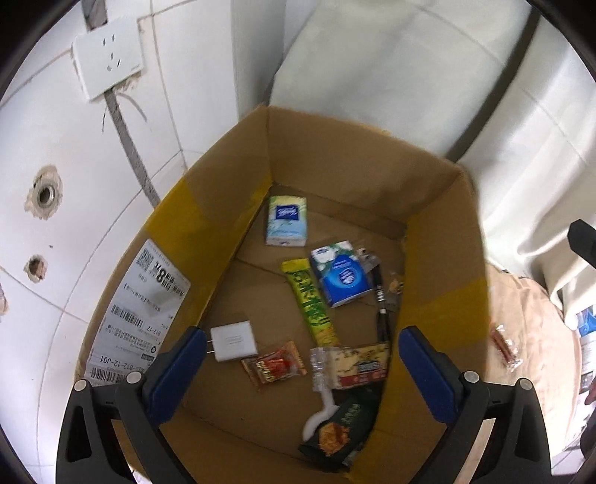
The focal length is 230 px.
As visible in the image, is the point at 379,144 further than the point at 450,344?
Yes

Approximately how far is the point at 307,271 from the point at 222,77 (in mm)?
257

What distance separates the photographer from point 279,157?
280mm

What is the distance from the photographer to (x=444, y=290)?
0.631 feet

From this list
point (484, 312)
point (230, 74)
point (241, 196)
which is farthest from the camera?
point (241, 196)

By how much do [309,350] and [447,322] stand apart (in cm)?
15.9

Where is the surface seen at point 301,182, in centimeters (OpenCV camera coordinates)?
(0.2, -9.2, 30.4)

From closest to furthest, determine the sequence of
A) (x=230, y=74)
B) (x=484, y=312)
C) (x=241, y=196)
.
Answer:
(x=484, y=312), (x=230, y=74), (x=241, y=196)

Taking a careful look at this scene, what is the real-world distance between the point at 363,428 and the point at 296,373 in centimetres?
10.6

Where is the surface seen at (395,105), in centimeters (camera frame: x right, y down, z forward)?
(9.9, -15.1, 18.8)

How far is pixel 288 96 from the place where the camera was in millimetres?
216

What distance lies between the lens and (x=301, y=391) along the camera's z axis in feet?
0.762

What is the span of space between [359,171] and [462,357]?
0.229 m

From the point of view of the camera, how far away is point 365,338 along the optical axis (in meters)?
0.266

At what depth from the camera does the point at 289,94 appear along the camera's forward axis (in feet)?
0.695

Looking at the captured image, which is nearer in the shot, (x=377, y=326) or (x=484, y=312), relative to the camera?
(x=484, y=312)

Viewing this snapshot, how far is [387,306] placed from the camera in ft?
0.919

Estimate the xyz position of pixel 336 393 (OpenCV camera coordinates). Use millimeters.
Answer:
(41, 157, 217)

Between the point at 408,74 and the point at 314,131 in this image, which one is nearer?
the point at 408,74

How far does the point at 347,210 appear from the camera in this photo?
12.40 inches

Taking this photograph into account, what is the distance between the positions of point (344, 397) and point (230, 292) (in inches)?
7.36

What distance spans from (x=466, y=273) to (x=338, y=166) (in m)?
0.189

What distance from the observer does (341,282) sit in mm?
281
